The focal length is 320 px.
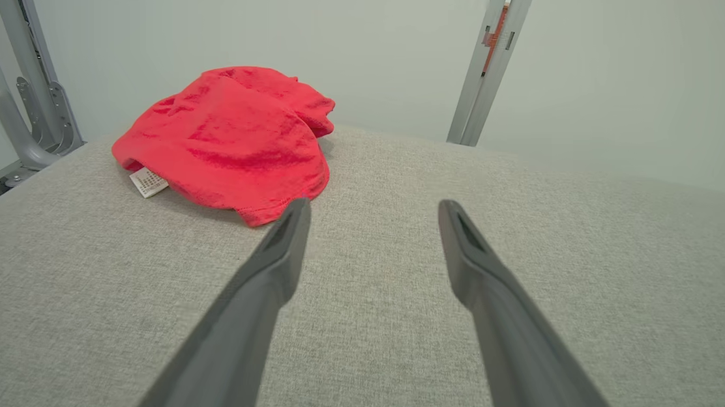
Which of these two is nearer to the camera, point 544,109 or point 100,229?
point 100,229

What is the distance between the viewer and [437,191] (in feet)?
1.065

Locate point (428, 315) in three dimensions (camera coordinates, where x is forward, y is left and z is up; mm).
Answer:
(211, -43, -74)

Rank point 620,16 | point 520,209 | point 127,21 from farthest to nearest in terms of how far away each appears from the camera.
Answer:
point 127,21, point 620,16, point 520,209

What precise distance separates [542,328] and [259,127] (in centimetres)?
27.7

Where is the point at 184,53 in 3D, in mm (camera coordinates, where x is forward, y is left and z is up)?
(686, 396, 336)

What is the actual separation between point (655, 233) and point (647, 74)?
1.746ft

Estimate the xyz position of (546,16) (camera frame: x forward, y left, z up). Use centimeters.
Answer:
(59.6, -35.9, 36.7)

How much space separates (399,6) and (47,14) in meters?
0.776

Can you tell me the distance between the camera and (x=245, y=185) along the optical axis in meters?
0.269

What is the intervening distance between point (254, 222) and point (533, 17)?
0.666 meters

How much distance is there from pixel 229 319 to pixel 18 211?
0.309m

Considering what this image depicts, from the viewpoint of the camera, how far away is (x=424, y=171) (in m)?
0.358

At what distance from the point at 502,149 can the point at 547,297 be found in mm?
606

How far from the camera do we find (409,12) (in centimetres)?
60.8

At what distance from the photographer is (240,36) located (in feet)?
2.158

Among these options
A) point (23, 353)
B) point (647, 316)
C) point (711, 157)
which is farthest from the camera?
point (711, 157)

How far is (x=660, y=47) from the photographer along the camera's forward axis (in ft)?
1.989

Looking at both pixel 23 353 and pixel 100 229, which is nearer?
pixel 23 353

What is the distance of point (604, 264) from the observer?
27.1 cm

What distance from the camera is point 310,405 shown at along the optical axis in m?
0.165

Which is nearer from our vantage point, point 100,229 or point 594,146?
point 100,229

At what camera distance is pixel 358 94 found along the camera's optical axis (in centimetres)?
71.4
